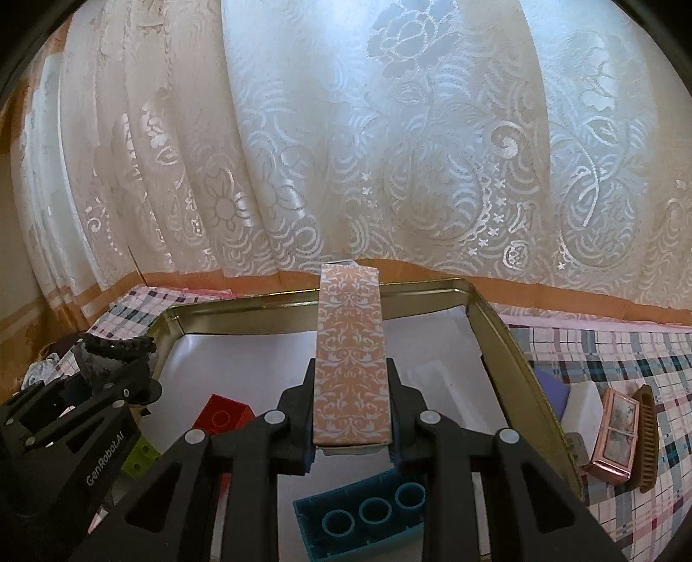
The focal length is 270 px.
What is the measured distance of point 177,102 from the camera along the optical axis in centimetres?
17.8

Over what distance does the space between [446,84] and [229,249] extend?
27.7 cm

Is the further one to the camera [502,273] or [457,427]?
[502,273]

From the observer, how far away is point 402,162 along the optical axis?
0.209 m

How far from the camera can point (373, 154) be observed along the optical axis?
218 millimetres

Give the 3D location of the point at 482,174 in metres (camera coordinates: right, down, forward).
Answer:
(0.105, -0.097, 0.175)

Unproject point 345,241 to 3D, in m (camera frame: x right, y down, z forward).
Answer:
(-0.003, -0.057, 0.267)

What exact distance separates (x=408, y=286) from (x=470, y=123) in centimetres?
14.5

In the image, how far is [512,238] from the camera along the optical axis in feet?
0.647

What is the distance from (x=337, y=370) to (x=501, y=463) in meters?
0.060

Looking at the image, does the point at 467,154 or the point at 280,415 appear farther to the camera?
the point at 467,154

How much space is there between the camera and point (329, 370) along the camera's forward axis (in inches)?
3.39

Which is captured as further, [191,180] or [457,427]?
[191,180]

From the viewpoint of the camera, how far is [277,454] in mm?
63

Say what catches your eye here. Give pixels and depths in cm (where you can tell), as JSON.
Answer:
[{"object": "teal brick", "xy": [368, 519], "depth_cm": 8.0}, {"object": "white block", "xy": [583, 402]}, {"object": "small copper box", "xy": [613, 432]}, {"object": "purple block", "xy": [553, 389], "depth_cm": 13.8}, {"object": "tin", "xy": [510, 346], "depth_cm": 14.7}, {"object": "brown comb", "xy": [646, 437]}]

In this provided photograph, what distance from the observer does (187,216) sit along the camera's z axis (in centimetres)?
28.0

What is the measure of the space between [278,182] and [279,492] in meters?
0.236

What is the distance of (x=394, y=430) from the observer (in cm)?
7.4
